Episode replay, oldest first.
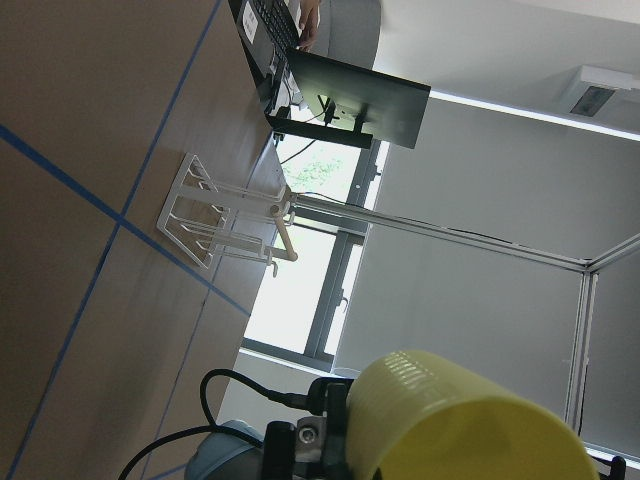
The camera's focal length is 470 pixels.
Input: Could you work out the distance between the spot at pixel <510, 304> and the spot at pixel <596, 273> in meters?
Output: roughly 1.28 metres
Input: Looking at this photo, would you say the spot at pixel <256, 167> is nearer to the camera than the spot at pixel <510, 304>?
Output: yes
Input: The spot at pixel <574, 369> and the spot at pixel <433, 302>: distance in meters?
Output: roughly 1.32 metres
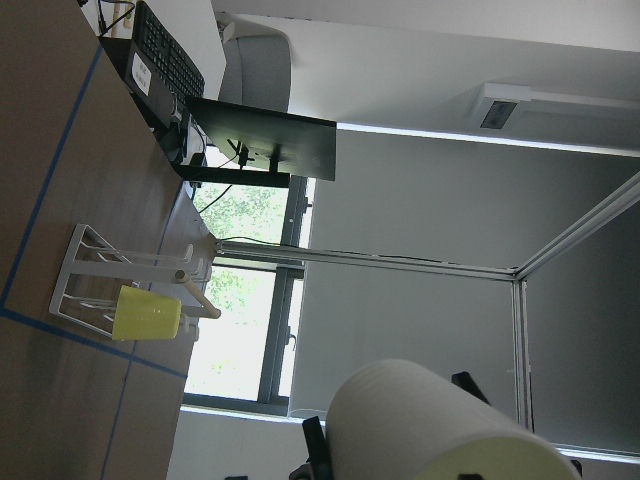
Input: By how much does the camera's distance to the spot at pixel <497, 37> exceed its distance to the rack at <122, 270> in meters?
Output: roughly 1.52 metres
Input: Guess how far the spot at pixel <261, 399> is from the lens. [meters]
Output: roughly 2.61 metres
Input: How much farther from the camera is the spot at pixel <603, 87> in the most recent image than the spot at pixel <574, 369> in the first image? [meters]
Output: 1.15 metres
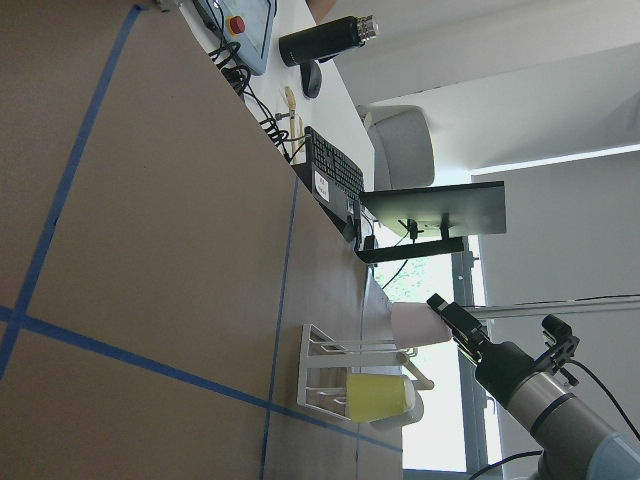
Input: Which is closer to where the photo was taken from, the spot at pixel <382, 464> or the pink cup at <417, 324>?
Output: the pink cup at <417, 324>
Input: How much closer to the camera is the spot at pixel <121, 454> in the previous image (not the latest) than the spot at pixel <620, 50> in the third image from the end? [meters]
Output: 1.27 metres
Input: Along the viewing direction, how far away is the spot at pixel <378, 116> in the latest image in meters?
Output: roughly 2.45 metres
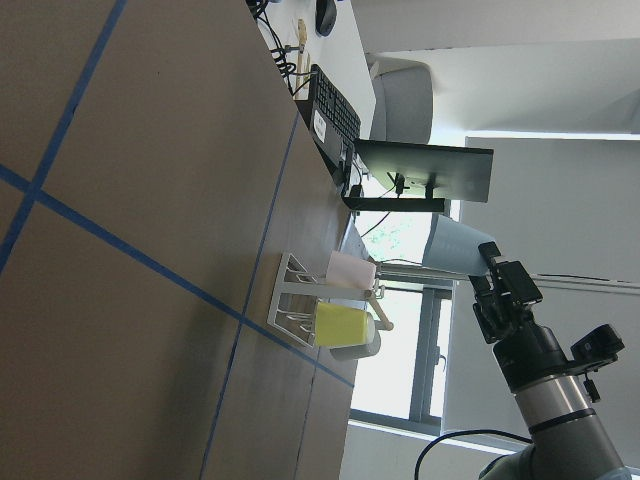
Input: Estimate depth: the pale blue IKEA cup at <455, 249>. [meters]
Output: roughly 0.63 metres
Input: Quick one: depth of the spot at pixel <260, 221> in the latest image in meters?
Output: roughly 0.75 metres
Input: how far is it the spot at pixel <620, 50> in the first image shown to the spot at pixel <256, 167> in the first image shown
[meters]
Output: roughly 2.04 metres
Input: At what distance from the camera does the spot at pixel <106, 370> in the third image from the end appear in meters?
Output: roughly 0.81 metres
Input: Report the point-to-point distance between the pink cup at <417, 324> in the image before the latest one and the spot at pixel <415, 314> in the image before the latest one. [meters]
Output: roughly 0.02 metres
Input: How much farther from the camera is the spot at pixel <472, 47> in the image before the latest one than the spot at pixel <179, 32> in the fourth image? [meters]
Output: 1.75 metres
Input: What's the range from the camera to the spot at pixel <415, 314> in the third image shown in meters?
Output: roughly 0.79 metres
